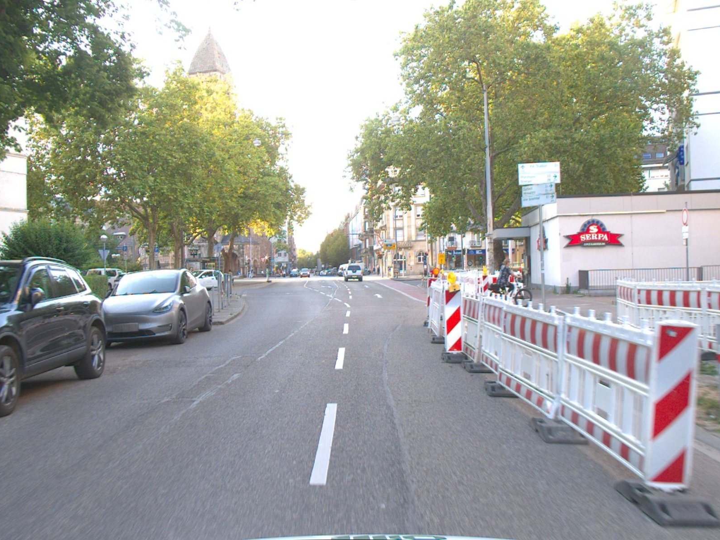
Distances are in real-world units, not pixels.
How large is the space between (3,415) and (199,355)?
6112mm

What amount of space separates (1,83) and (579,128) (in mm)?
34887

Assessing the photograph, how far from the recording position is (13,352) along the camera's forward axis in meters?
8.17

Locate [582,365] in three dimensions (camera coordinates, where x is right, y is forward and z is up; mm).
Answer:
(2034, 6685, -834)

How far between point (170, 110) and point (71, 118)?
38719mm

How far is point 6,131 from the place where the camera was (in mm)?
15796

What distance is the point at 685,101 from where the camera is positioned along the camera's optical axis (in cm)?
4597

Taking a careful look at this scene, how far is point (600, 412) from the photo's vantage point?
20.6 feet

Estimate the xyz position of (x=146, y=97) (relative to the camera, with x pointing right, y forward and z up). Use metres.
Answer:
(-4.92, 16.71, 3.80)

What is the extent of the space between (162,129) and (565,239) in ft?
109

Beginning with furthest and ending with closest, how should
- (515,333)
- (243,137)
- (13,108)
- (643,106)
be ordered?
(243,137)
(643,106)
(13,108)
(515,333)

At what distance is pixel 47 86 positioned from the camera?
17120mm

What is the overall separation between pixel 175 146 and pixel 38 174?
10888mm

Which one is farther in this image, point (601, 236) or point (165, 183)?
point (165, 183)

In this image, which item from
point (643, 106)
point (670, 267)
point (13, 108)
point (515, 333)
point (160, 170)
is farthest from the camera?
point (160, 170)

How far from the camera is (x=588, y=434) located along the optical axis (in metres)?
6.46

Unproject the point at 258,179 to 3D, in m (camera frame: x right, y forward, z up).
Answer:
(-11.04, 79.33, 9.39)

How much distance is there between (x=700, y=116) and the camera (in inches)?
1957

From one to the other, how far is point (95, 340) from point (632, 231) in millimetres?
29049

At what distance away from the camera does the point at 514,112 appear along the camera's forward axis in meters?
40.9

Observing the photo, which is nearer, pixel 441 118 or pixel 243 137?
pixel 441 118

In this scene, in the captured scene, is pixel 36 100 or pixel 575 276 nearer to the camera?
pixel 36 100

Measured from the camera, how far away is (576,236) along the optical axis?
1351 inches
